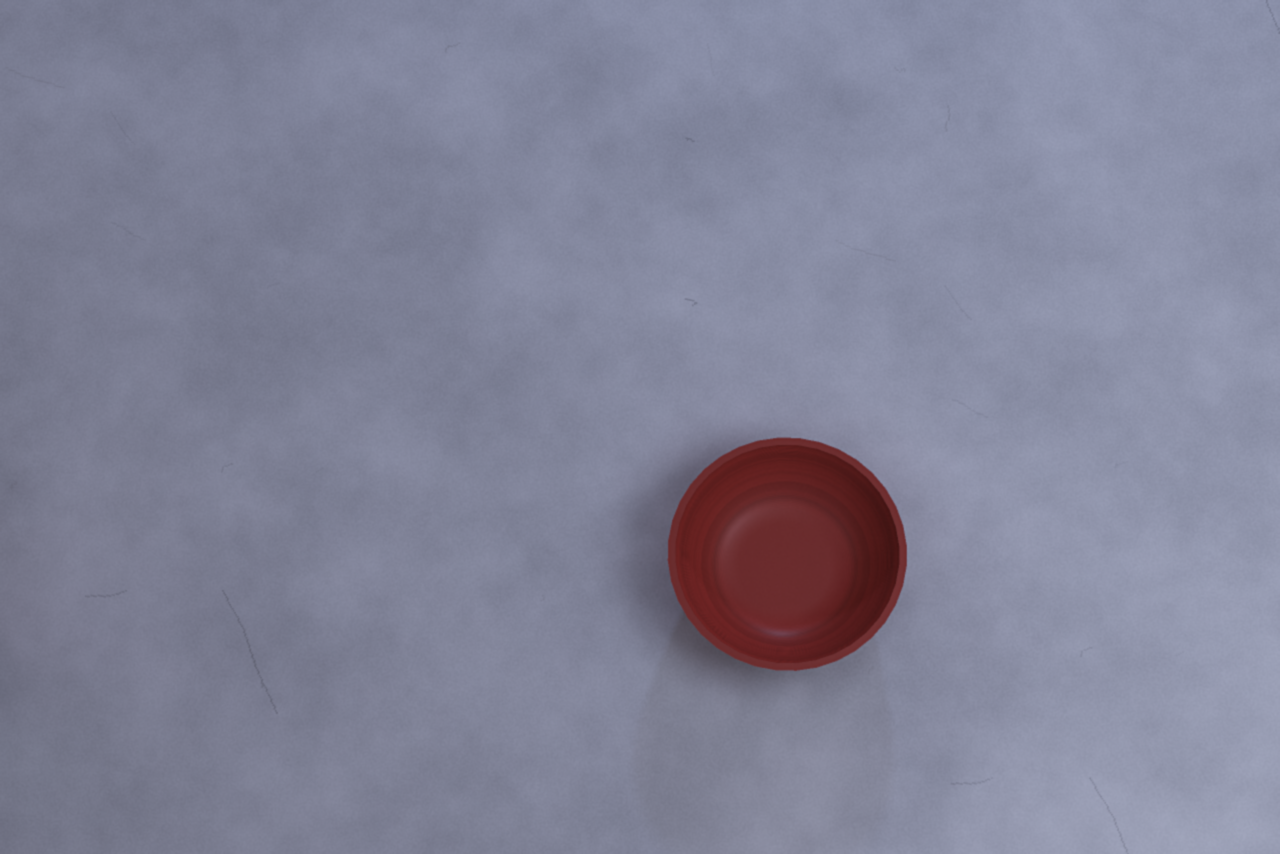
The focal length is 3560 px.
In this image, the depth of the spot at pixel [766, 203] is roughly 147 cm.
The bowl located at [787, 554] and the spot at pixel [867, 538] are 3 cm apart.
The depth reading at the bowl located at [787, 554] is 142 cm.
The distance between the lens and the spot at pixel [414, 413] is 144 cm.
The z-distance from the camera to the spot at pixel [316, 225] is 146 cm.
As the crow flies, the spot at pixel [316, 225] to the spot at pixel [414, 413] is 9 cm.
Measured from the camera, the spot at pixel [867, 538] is 142 cm away.
